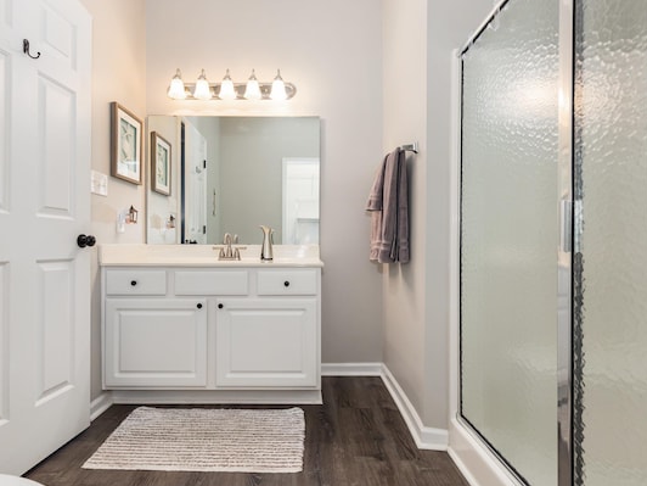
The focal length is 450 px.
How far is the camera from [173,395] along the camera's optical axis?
2.36 m

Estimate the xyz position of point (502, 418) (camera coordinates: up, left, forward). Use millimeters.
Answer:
(-568, -580, 1505)

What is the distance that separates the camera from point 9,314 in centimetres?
151

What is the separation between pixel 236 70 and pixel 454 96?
158cm

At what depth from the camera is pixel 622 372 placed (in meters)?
0.97

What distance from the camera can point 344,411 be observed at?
2.31 metres

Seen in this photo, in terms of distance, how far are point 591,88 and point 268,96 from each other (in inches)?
84.3

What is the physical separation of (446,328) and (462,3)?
4.43ft

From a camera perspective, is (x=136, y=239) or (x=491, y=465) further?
(x=136, y=239)

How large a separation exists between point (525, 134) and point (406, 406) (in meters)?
1.41

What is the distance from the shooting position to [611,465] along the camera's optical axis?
1.00m

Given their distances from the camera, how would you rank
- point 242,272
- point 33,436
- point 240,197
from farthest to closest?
point 240,197, point 242,272, point 33,436

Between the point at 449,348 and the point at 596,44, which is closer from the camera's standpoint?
the point at 596,44

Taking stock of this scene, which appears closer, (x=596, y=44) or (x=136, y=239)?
(x=596, y=44)

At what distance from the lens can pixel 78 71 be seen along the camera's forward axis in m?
1.91

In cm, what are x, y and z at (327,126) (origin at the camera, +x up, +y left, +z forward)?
(76, -2, 294)

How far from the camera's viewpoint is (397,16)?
98.4 inches

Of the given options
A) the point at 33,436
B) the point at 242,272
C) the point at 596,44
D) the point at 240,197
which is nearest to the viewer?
the point at 596,44

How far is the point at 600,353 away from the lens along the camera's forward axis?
103 cm

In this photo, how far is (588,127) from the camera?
108 centimetres

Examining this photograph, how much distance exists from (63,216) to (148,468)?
1.05m

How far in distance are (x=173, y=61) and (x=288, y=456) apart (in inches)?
95.5

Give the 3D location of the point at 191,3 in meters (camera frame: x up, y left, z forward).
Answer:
(1.54, 0.85, 2.86)
